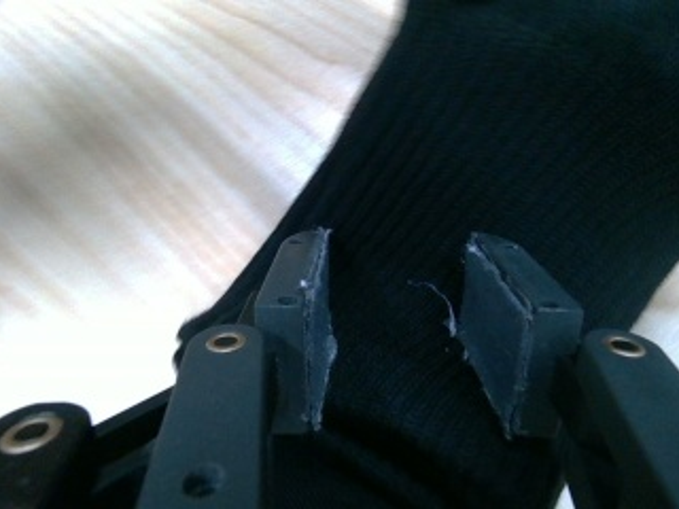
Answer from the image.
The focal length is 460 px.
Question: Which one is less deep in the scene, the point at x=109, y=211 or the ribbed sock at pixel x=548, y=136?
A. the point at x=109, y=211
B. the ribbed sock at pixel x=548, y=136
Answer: B.

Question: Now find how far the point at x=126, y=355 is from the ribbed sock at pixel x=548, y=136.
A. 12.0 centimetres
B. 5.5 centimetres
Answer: A.

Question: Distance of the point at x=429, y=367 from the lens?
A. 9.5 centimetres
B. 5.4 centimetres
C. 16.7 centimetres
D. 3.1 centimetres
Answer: A.

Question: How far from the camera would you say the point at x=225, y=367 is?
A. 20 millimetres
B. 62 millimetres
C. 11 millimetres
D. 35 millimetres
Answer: B.

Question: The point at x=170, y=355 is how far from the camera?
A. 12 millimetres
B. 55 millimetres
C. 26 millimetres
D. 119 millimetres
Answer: D.

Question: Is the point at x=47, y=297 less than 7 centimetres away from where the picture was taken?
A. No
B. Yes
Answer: A.

